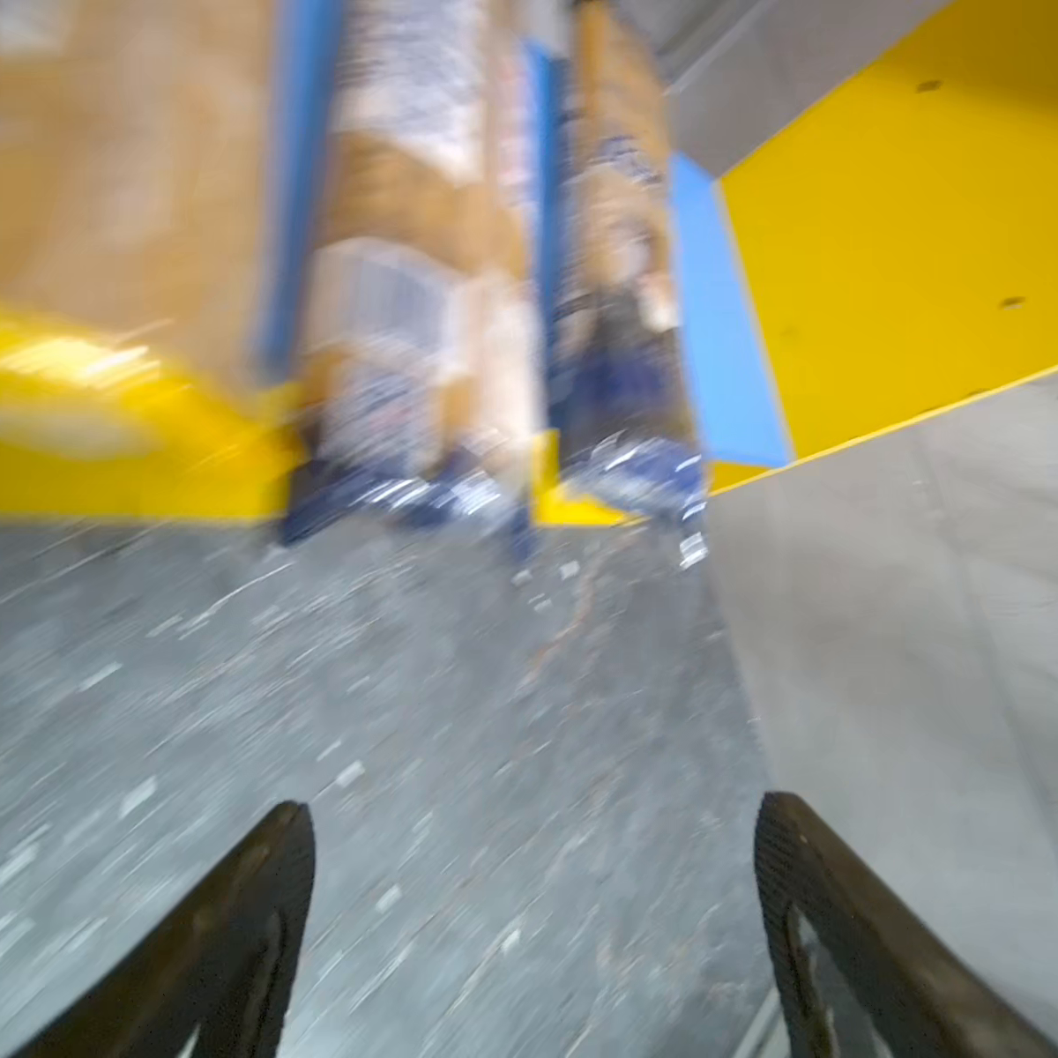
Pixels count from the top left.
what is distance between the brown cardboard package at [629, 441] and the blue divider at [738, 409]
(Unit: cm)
I get 17.0 cm.
